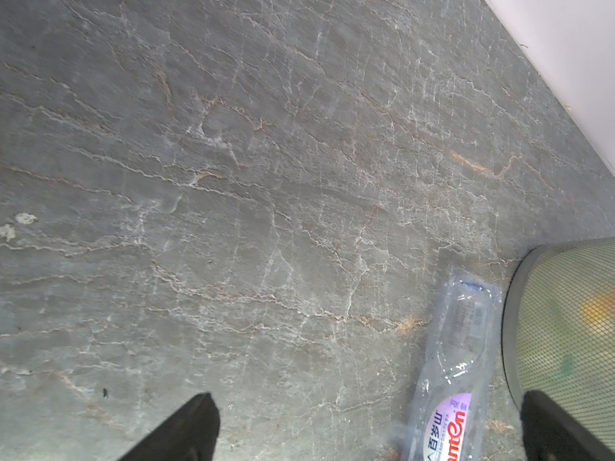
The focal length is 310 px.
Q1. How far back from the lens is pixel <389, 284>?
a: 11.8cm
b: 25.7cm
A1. b

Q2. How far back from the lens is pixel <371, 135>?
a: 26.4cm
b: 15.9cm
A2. a

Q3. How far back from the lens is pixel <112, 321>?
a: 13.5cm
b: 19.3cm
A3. b

